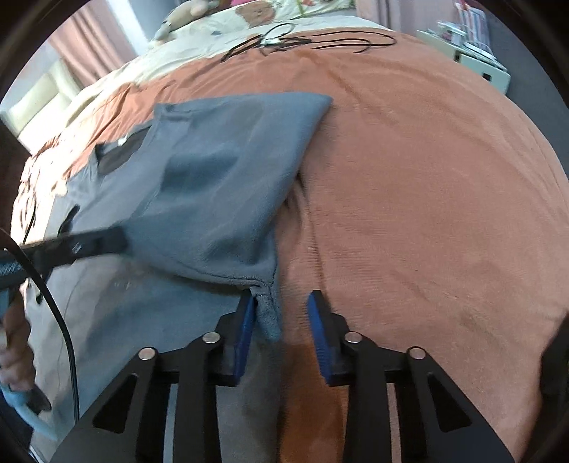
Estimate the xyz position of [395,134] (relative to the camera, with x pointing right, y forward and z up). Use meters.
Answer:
(0.096, 0.161, 0.092)

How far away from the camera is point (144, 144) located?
25.5 cm

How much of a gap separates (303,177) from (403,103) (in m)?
0.141

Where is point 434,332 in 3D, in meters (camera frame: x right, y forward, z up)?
(0.087, 0.101, -0.052)

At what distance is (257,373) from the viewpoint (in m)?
0.117

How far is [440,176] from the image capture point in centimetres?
13.7

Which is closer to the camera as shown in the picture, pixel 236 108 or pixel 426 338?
pixel 426 338

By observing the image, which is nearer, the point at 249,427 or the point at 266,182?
the point at 249,427

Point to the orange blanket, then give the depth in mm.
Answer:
(426, 177), 139 mm

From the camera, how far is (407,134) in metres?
0.158

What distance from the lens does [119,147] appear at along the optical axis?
0.929 feet

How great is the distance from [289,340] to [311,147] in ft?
0.467

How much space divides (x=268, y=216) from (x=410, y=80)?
231 mm

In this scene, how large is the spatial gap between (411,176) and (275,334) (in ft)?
0.470

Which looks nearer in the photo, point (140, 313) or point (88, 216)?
point (140, 313)

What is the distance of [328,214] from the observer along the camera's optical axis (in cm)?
14.4

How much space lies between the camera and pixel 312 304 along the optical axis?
10.9cm

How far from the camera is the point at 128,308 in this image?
0.154 m
